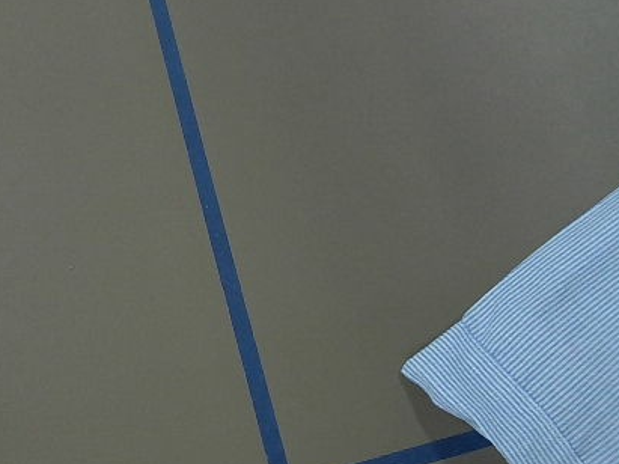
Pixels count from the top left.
(1) Tell me the distance from the viewpoint to the spot at pixel column 14, row 353. Answer in centimeters.
Solution: 38
(2) what depth is the spot at pixel column 318, row 392 at
Answer in centimeters.
Solution: 37
(3) What's the depth to the spot at pixel column 143, row 220 (centimeters)?
Solution: 40
(4) Give the depth of the spot at pixel column 2, row 326 relative to the camera. Answer in centimeters.
Solution: 38
(5) Depth of the spot at pixel column 442, row 228 from the viewer (centimeters)?
Solution: 40
(6) How far does the spot at pixel column 307, row 130 lie from the point of view of this shot (centimeters)?
Solution: 41
